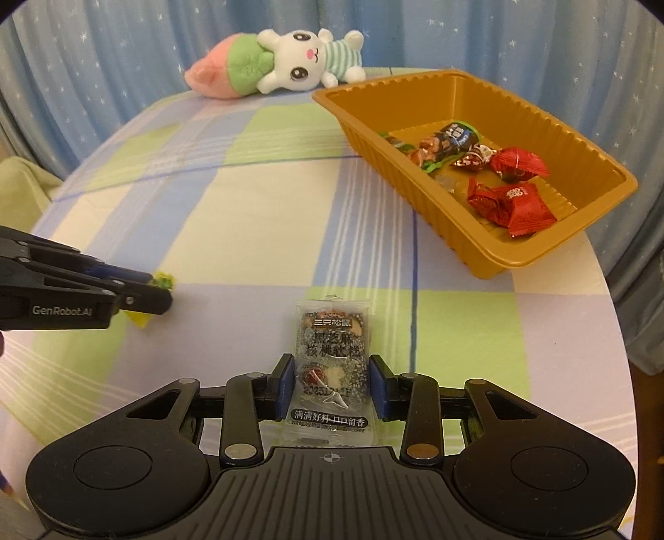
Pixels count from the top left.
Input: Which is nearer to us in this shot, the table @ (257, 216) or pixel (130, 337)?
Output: pixel (130, 337)
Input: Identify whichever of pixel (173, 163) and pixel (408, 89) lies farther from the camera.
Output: pixel (173, 163)
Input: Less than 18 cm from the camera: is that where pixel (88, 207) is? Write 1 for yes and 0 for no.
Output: 0
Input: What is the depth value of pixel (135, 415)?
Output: 6.6 cm
